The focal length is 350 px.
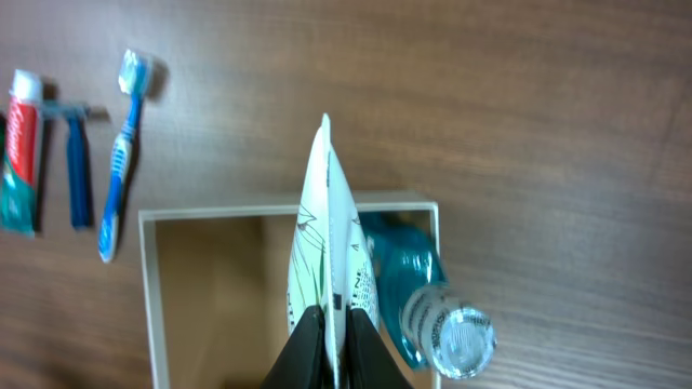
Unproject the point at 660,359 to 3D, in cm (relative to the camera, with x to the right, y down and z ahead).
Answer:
(28.6, 14.9, 31.4)

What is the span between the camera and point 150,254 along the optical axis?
0.24 metres

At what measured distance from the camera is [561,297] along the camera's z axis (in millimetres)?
313

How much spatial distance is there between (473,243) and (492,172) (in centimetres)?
6.5

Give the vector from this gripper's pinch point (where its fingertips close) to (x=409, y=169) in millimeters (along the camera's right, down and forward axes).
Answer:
(59, -56, 214)

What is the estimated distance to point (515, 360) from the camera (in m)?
0.32

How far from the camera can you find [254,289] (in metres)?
0.33

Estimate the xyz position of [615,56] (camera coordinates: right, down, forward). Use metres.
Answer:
(0.230, -0.115, 0.292)

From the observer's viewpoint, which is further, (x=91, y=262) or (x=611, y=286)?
(x=91, y=262)

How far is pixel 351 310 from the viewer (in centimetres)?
8.7

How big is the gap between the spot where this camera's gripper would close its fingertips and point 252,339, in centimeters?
27.1

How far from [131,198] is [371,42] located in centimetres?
26.0

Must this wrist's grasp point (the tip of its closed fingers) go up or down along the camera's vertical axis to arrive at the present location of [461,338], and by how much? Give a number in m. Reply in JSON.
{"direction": "down", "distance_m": 0.030}

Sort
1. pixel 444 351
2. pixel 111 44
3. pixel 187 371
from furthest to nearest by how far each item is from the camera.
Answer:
1. pixel 187 371
2. pixel 111 44
3. pixel 444 351

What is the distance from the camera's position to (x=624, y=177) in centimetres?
30.1

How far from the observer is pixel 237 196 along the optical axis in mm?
319

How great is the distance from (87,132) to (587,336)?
1.622 ft

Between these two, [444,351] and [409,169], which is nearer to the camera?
[444,351]

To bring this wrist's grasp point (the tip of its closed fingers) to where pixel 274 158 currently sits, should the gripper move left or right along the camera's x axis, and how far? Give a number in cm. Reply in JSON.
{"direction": "left", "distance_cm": 6.1}

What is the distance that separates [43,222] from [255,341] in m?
0.23

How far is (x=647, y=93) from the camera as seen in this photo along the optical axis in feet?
0.96

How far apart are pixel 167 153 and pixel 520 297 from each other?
346 mm

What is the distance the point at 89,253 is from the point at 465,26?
0.40 m

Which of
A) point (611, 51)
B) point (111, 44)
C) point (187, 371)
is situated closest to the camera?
point (611, 51)

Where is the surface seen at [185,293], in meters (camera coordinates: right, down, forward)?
(-0.148, 0.094, 0.329)

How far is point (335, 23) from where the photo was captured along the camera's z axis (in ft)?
0.99
